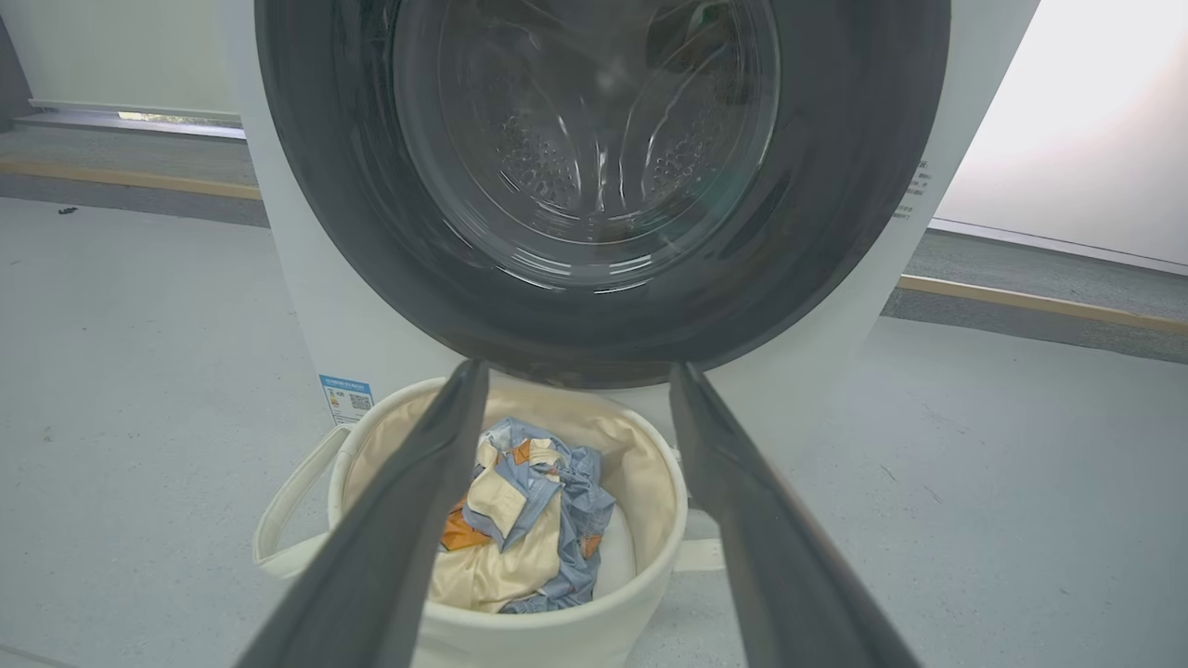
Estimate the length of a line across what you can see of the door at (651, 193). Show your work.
Real span ≈ 46.4 cm
Edges: (304, 193), (904, 193)
Span in the image = 904 - 304 = 600 px
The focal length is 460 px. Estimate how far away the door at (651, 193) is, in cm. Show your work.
Distance = focal length · real span / span in the image = 460 · 46.4 / 600 = 35.6 cm
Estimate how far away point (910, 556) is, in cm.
59.8
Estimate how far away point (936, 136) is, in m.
0.322
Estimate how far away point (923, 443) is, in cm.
77.8
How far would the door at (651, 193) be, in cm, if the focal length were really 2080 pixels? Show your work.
Distance = focal length · real span / span in the image = 2080 · 46.4 / 600 = 160.9 cm
